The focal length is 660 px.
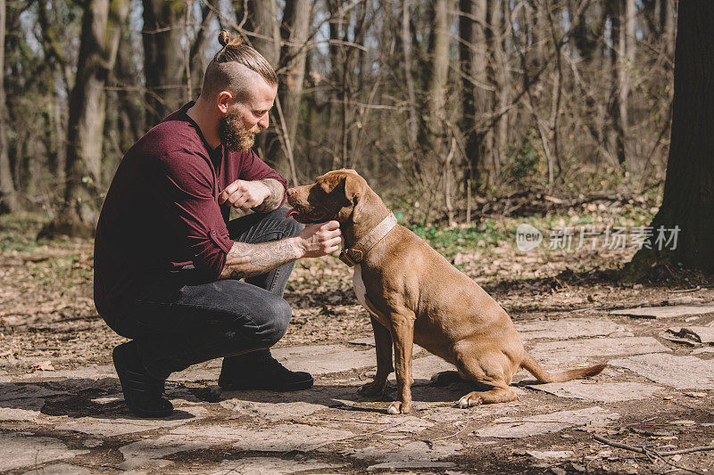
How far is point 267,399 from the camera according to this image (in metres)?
4.00

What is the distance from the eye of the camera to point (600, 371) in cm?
382

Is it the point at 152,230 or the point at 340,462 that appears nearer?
the point at 340,462

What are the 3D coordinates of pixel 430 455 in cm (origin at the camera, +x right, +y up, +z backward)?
(33, -97, -293)

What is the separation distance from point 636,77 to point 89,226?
448 inches

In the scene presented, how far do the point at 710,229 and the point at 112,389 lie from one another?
5.57 meters

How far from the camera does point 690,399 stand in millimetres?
3559

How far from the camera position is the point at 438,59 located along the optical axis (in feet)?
51.2

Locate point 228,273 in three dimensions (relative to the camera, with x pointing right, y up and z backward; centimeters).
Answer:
(-70, -19, -361)

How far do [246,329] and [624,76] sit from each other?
16.0 meters

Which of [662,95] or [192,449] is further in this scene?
[662,95]

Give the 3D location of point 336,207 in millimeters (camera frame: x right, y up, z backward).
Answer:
(-116, 176, -3830)

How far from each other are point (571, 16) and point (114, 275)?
11609mm

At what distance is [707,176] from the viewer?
6438 millimetres

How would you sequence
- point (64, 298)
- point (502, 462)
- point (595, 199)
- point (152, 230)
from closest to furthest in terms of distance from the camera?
1. point (502, 462)
2. point (152, 230)
3. point (64, 298)
4. point (595, 199)

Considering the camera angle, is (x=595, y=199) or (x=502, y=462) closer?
(x=502, y=462)

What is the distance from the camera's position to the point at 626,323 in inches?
208

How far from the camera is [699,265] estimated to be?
21.4 feet

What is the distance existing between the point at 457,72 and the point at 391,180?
145 inches

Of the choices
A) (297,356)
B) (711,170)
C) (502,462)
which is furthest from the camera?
(711,170)

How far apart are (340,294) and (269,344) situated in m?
3.63

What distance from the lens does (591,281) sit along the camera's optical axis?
6.94m

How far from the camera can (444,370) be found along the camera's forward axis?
14.6 feet
